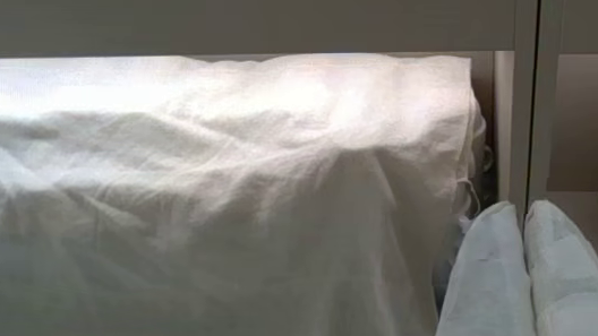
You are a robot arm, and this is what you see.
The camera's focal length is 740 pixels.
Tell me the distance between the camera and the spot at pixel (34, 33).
22.9 in
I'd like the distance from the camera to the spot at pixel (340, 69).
34.6 in
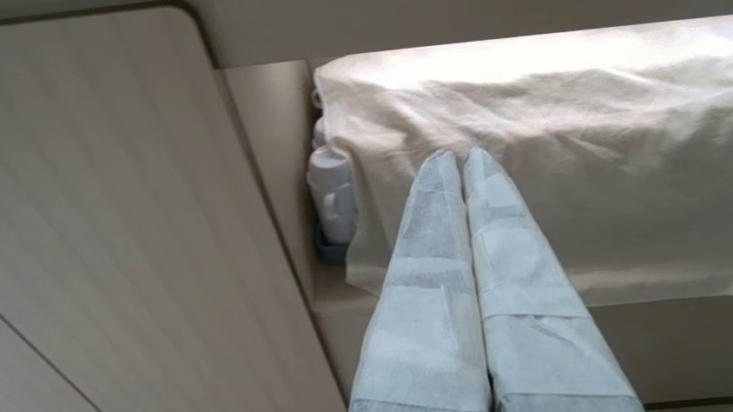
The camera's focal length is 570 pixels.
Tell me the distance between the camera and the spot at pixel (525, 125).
29.1 in
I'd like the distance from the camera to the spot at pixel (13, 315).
31.6 in
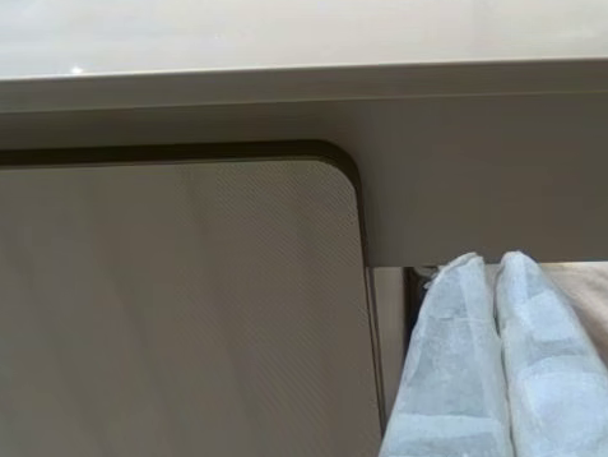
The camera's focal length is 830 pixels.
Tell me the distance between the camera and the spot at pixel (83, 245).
15.3 in
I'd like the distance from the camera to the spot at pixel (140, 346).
16.7 in
